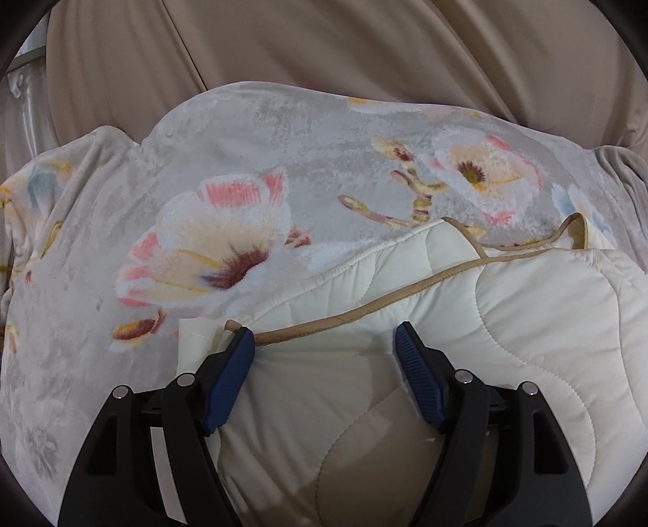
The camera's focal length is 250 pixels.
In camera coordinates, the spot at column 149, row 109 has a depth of 326 mm.
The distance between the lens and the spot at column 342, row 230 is 207 mm.
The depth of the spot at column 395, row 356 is 106 mm.
